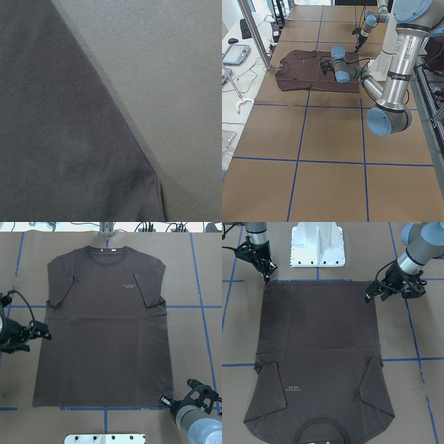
So how far away from us is the T-shirt at column 14, row 144 in this picture (cm)? Number only. Answer: 21.0
The surface at column 185, row 219 or the surface at column 55, row 145: which one is farther away from the camera? Answer: surface at column 55, row 145
Please verify whether the lens is less than 47 centimeters from the surface at column 192, row 89. Answer: Yes.
What's the length of the vector from the surface at column 185, row 219 to the surface at column 192, row 89 (cm)? Number only. Answer: 7.8
the surface at column 138, row 138 vs the surface at column 89, row 6, which is further away Answer: surface at column 89, row 6
How far off is the surface at column 52, row 198 from whoever took this picture (cm)? Number only. Answer: 19.6
what is distance of the surface at column 183, row 45 to the camera
Measure in cm. Number only. Answer: 19.9
